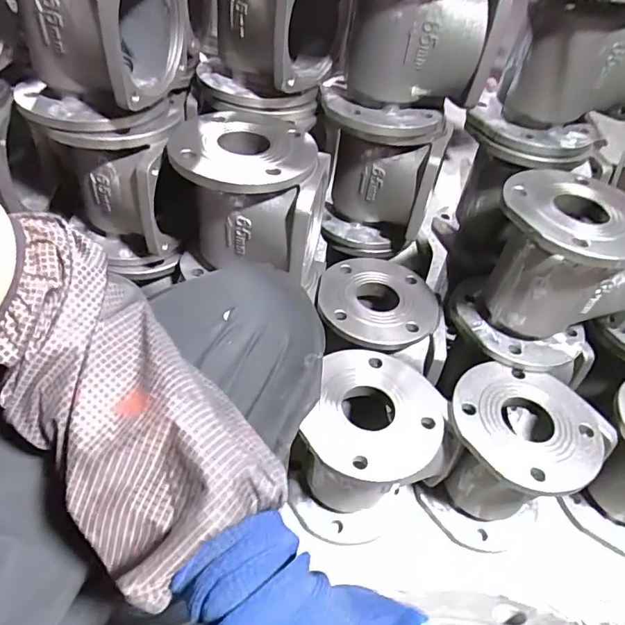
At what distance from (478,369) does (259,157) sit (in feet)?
1.272

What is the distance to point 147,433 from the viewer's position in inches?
8.88

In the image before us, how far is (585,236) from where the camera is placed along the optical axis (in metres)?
0.538

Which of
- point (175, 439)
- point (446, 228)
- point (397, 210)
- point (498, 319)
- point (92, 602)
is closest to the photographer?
point (175, 439)

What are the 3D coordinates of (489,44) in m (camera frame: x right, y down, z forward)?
(0.222, -0.337, 0.621)

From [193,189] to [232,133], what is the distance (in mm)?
86

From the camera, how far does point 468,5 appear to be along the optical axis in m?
0.561

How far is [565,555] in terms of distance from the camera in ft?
2.250

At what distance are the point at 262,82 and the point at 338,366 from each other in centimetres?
38.8

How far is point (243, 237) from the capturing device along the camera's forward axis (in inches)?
24.36

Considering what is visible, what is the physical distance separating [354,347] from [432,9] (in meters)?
0.409

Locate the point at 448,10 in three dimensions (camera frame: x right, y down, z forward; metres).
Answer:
(0.154, -0.343, 0.561)

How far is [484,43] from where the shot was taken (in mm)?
614

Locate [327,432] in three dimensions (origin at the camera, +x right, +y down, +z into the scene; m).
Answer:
(0.017, 0.138, 0.569)

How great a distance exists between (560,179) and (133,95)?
19.85 inches

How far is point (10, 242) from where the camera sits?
24.6 centimetres

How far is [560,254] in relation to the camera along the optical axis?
1.818 ft

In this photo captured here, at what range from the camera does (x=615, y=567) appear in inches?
26.72

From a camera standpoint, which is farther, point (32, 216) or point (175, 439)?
point (32, 216)

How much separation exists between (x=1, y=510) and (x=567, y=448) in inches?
22.13

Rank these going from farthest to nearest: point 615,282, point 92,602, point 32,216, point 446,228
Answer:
point 446,228
point 615,282
point 92,602
point 32,216

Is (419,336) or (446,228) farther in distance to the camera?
(446,228)

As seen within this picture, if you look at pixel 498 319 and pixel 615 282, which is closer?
pixel 615 282
